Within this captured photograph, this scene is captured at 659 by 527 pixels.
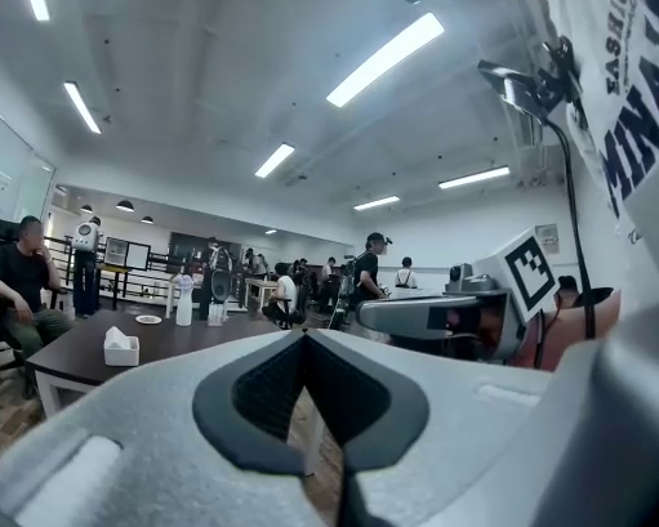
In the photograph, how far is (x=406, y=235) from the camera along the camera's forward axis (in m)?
5.307

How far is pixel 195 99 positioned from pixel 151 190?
6.626 feet

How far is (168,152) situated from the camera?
9.629 ft

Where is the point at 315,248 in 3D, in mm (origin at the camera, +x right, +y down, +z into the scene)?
(-489, -533, 6743)

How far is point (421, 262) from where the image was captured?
4972mm

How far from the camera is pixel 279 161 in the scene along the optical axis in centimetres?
271.5

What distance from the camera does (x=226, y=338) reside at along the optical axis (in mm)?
1019

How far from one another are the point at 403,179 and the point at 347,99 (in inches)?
119.90

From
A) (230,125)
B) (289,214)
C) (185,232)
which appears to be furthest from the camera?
(185,232)

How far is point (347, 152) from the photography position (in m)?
3.507

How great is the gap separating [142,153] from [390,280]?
22.721 ft

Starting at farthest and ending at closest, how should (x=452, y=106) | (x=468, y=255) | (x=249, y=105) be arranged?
(x=468, y=255)
(x=249, y=105)
(x=452, y=106)

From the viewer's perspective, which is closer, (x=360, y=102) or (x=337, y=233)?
(x=360, y=102)

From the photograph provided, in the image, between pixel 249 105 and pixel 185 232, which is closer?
pixel 249 105

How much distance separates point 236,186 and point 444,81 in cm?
442.8

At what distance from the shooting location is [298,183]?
4853 millimetres

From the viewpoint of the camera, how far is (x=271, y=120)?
2763mm

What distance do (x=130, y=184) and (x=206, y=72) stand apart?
2678mm

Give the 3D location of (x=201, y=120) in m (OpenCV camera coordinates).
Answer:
(-2.384, -2.671, 2.614)

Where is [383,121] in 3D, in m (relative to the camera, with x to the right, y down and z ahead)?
(0.927, -2.232, 2.611)

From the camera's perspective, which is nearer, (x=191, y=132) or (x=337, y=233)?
(x=191, y=132)

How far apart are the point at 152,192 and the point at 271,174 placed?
281.3cm

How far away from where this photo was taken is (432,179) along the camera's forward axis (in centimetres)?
395.0
